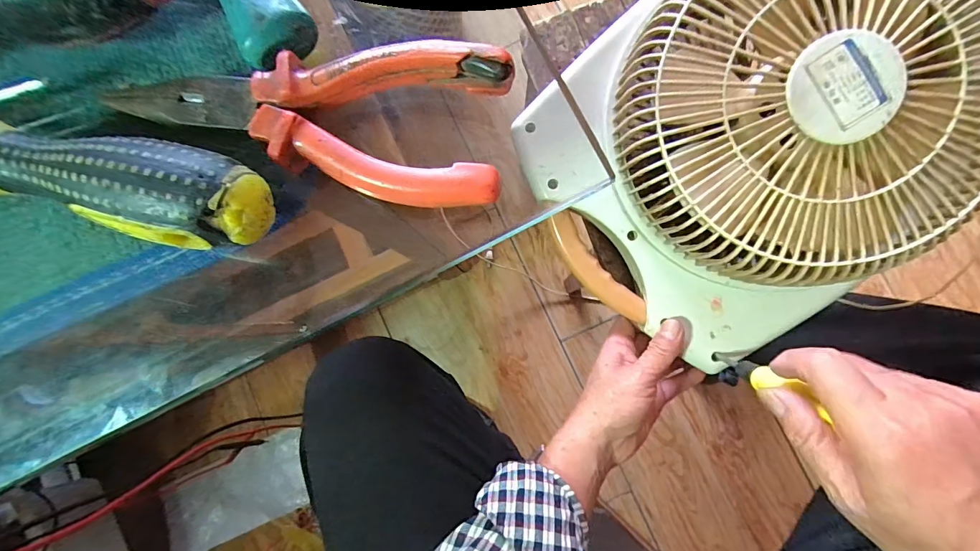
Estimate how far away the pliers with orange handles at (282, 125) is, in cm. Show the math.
Opposite edges: (104, 94), (508, 92)
True size ≈ 13.2 cm
Size in the image = √((508 − 104)² + (94 − 92)²) = 404 px
Focal length ≈ 410 px
Distance = focal length × true size ÷ size in the image = 410 × 13.2 ÷ 404 = 13.4 cm
